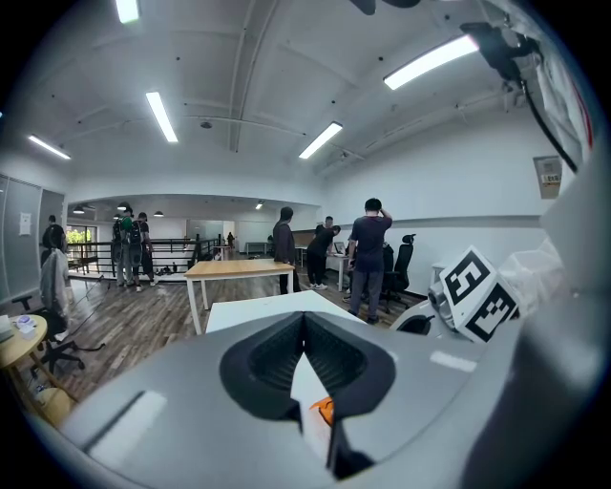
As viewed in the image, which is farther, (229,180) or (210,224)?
(210,224)

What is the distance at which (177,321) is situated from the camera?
1267mm

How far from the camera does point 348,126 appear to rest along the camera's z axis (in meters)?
2.12

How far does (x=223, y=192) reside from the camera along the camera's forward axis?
2.81 m

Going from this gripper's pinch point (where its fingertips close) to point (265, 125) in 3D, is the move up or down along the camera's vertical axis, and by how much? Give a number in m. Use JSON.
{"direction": "up", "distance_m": 1.784}

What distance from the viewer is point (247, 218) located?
14.574 feet

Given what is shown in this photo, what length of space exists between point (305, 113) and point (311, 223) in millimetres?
3026

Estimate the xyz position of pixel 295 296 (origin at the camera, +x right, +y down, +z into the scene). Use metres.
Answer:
(-0.038, 0.305, 0.782)

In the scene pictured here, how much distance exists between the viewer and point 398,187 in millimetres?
2186

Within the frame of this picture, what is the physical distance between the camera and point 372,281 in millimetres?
1512

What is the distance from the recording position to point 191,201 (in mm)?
3928

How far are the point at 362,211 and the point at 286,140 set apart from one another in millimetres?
2200

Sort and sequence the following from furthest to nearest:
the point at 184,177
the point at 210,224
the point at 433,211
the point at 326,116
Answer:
1. the point at 210,224
2. the point at 184,177
3. the point at 326,116
4. the point at 433,211

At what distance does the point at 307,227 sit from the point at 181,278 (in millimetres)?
3795

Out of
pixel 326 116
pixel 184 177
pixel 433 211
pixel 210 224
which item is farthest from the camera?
pixel 210 224

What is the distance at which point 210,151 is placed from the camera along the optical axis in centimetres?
257.0

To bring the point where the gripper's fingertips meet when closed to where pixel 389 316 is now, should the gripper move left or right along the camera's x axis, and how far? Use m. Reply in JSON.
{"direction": "right", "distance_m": 1.153}

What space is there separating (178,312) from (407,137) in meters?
4.47

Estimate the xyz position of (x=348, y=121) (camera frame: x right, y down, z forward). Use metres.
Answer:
(0.811, -2.100, 2.002)

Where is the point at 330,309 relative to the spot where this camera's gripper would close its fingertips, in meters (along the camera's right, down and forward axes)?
(0.125, 0.261, 0.519)

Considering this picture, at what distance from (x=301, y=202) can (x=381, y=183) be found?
1.94 meters

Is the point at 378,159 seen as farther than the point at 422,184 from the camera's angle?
Yes

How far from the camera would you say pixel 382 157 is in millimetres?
2366

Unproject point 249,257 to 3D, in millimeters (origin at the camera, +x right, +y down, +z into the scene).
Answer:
(-1641, 463, 4338)

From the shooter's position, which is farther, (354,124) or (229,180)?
(229,180)

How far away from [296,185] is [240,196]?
1419mm

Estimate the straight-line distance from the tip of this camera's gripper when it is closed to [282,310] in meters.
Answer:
0.59
